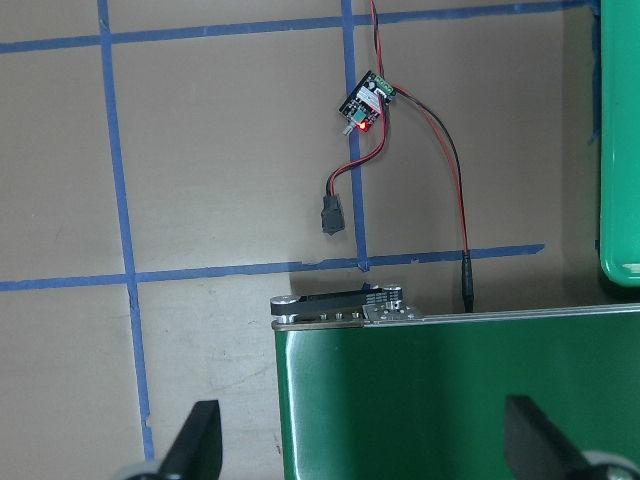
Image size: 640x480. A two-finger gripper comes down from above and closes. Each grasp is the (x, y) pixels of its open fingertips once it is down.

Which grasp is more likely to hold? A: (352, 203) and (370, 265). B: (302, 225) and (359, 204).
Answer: B

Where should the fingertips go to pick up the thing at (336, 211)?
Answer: [[310, 219], [352, 208]]

